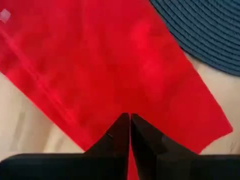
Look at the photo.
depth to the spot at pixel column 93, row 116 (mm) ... 130
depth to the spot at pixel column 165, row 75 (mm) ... 140
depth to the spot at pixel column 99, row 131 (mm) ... 131
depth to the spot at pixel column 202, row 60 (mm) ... 151
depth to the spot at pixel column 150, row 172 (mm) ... 64
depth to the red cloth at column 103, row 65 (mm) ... 129
